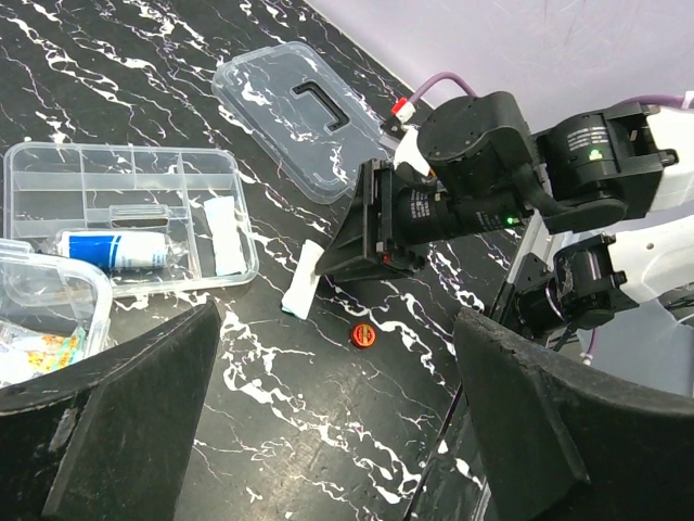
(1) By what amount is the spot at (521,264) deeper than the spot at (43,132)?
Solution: 19.4 centimeters
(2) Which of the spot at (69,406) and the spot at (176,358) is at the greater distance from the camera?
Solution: The spot at (176,358)
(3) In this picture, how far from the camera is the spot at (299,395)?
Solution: 40.2 centimeters
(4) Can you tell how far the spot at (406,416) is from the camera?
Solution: 43.6 centimeters
